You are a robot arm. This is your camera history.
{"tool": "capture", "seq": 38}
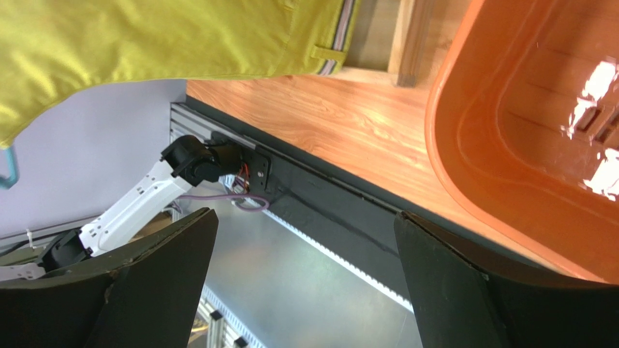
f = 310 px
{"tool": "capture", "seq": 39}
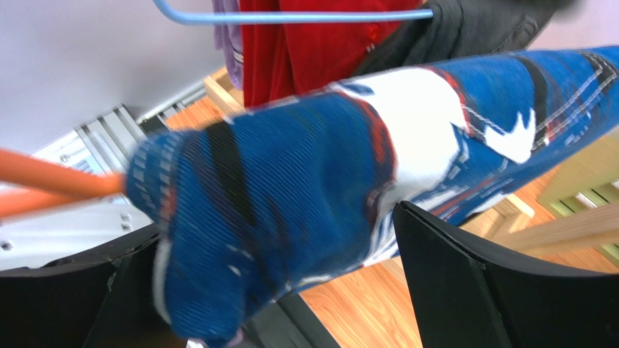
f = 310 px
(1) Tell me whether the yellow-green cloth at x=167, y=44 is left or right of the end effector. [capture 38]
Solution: Left
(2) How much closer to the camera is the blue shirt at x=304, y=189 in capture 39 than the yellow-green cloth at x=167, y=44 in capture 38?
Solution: 0.175 m
